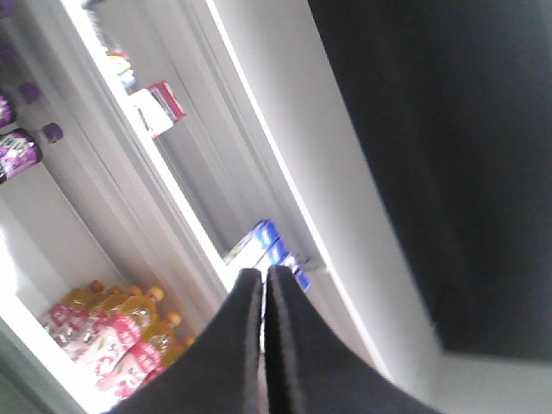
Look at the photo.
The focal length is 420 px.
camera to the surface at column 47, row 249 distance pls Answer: 100.7 centimetres
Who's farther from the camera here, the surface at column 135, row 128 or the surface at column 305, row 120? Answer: the surface at column 305, row 120
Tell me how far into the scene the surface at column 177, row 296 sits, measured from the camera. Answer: 94.1 centimetres
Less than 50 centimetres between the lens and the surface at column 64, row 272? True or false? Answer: false
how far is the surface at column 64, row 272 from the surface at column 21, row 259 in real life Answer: 10.3 centimetres
